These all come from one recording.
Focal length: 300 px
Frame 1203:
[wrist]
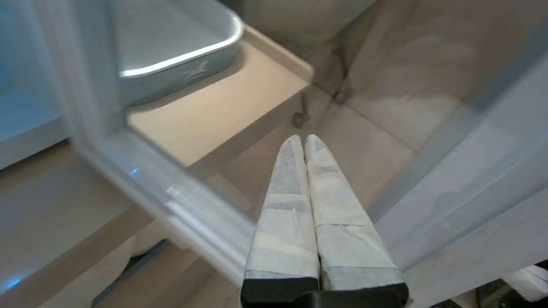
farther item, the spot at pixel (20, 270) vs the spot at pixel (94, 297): the spot at pixel (94, 297)
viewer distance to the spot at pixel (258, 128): 0.58 m
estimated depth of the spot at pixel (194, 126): 0.50 m
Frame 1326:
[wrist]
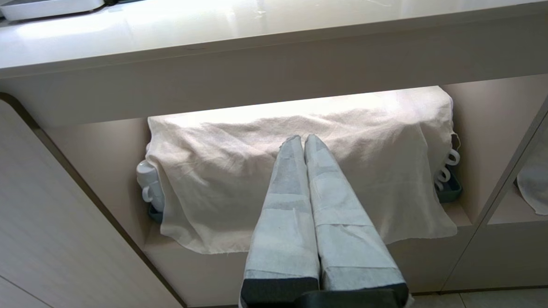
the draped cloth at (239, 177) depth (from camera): 0.73 m
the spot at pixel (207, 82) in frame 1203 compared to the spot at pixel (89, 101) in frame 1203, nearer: the spot at pixel (89, 101) in frame 1203
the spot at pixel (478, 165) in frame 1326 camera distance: 0.66 m
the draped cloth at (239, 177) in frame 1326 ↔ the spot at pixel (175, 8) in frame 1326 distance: 0.37 m
